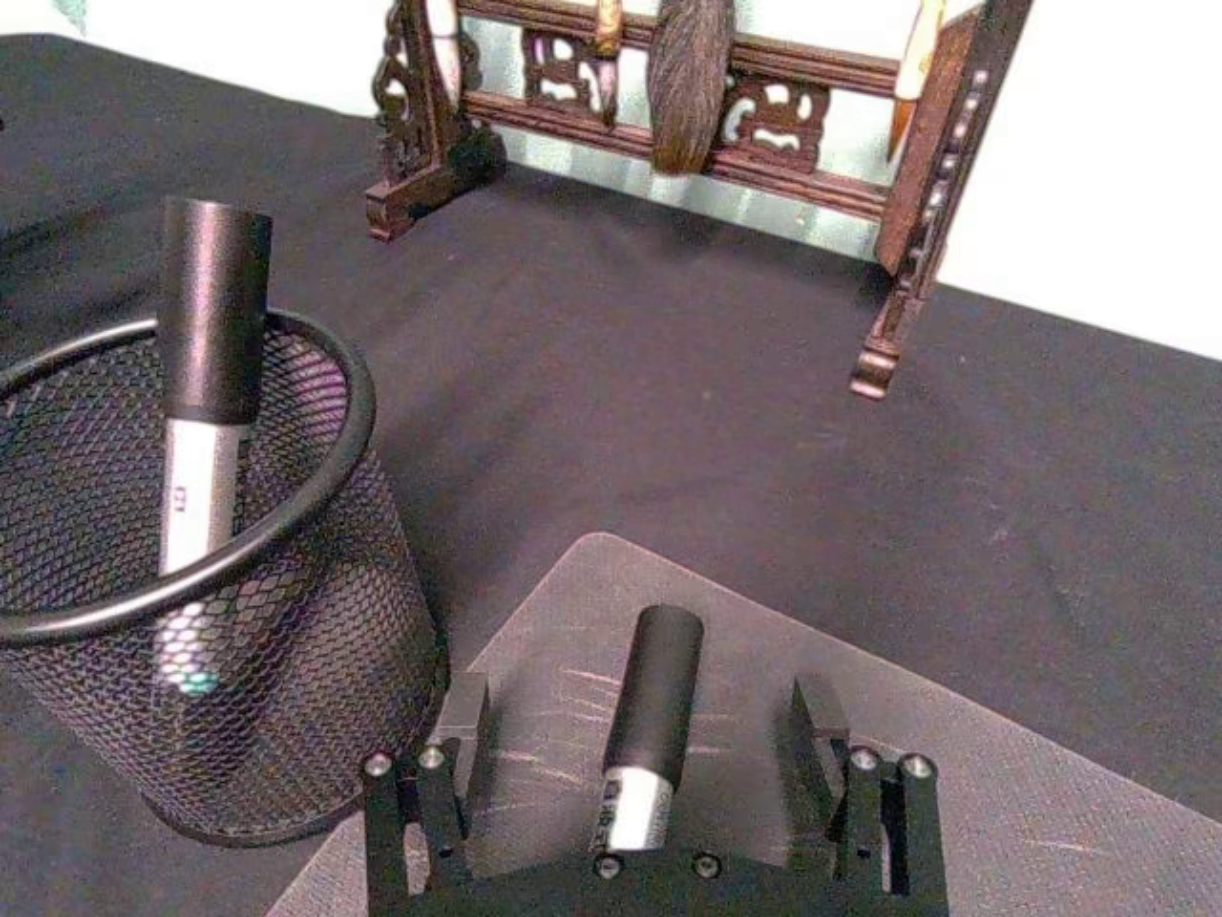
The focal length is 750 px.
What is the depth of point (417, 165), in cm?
38.8
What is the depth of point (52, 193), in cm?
42.3
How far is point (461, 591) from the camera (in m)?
0.233
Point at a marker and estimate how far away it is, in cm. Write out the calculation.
Position in the image: (655, 688)
Edges: (612, 726), (688, 738)
Apparent size = sqrt((688 - 612)^2 + (738 - 726)^2) = 77 px
True size ≈ 1.9 cm
Distance from the camera = focal length * true size / apparent size = 750 * 1.9 / 77 = 18.5 cm
